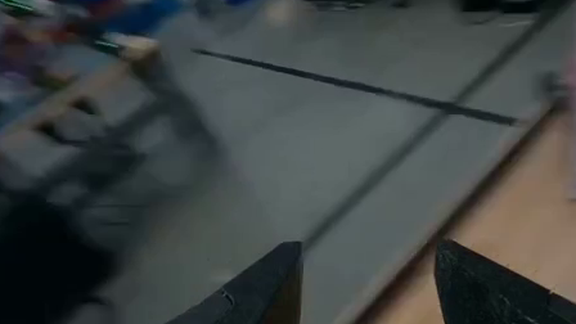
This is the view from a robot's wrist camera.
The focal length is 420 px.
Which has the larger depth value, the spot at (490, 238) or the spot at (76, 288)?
The spot at (76, 288).
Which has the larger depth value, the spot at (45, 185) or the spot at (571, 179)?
The spot at (45, 185).
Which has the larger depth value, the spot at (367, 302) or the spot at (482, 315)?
The spot at (367, 302).
